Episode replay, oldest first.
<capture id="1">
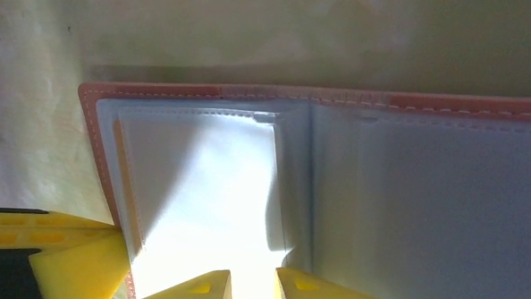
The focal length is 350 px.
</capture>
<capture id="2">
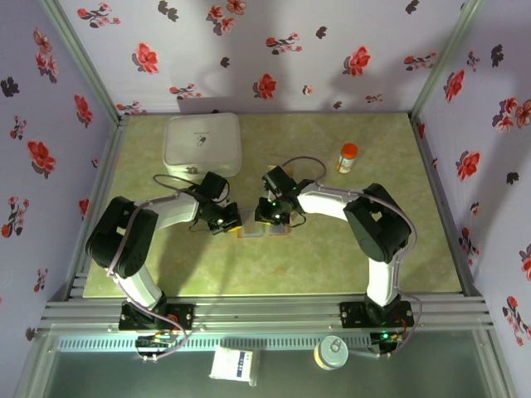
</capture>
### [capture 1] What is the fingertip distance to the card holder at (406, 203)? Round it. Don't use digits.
five centimetres

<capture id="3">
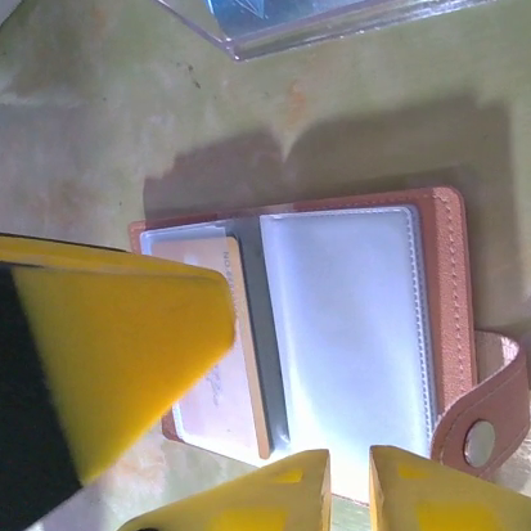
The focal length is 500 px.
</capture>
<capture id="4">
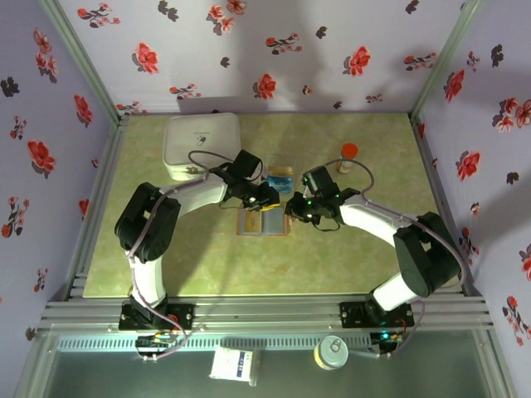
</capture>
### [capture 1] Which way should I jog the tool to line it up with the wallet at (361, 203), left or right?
right

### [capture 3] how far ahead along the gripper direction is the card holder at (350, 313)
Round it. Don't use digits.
six centimetres

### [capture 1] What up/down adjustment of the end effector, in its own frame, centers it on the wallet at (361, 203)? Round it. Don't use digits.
three centimetres up

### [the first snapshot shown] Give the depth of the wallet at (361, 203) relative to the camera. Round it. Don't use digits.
seven centimetres

